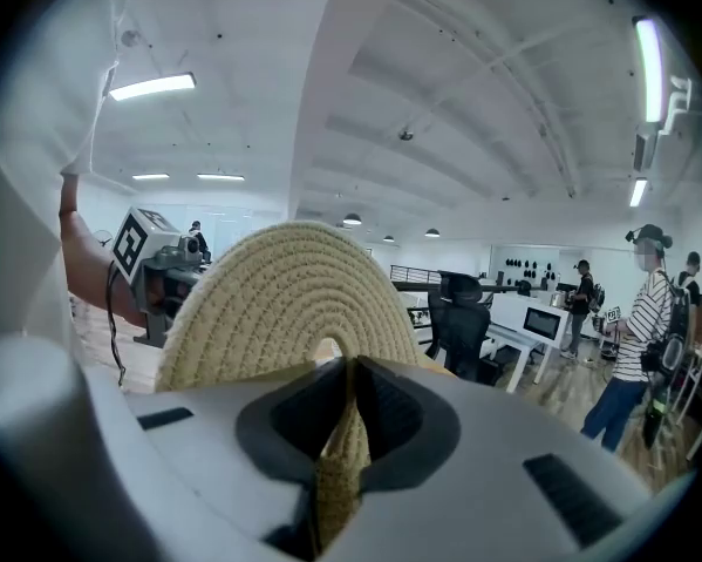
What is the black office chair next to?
The black office chair is next to a white desk.

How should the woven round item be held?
Pinch it firmly by its edge, since it looks flexible and could bend or slip.

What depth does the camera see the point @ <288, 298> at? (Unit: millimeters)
107mm

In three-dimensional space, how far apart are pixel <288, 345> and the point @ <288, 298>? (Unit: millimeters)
29mm

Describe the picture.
A gripper holds a round, cream-coloured woven mat in a bright, white-ceilinged workspace with desks, an office chair and several people in the background.

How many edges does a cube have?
A cube has 12 edges.

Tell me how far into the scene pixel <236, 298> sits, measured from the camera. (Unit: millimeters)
94mm

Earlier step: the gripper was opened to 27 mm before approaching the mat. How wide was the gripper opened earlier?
It was opened to 27 mm.

